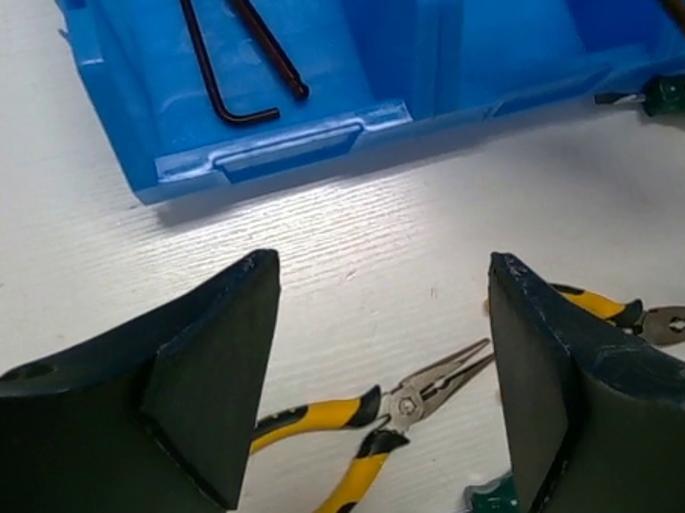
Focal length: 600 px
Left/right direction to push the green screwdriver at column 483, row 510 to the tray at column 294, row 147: left.
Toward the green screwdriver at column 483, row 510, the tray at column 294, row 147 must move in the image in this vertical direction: down.
